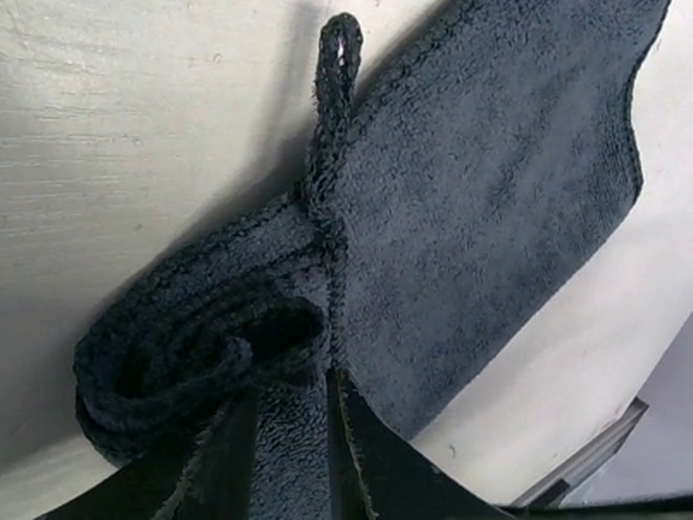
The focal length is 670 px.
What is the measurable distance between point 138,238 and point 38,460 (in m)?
0.050

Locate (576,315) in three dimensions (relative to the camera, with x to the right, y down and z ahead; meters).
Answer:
(0.119, 0.029, 0.350)

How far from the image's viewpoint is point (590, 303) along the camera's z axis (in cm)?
35.7

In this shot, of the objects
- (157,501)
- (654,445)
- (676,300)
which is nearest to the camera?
(157,501)

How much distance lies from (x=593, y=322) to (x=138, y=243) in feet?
1.076

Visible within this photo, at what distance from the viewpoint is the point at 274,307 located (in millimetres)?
142

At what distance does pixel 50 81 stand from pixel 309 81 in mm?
49

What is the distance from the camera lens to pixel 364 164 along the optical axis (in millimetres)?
147

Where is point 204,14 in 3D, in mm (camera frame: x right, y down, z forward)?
(-22, -37, 101)

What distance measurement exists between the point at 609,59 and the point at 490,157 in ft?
0.168

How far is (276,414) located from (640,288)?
0.334m

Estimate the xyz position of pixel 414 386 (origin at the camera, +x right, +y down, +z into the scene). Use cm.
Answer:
(2.2, 4.2, 22.3)

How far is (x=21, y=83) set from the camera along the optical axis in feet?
0.285

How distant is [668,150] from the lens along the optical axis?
30.8 centimetres

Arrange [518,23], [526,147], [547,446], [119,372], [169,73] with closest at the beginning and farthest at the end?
1. [169,73]
2. [119,372]
3. [518,23]
4. [526,147]
5. [547,446]

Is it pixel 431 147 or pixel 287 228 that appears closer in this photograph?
pixel 287 228

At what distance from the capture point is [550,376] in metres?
0.382

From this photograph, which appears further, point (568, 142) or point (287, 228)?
point (568, 142)

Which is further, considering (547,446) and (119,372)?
(547,446)

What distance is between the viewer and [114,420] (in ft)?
0.400

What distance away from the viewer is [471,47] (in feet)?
0.493

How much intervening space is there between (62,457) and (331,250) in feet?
0.228

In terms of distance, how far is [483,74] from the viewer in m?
0.160
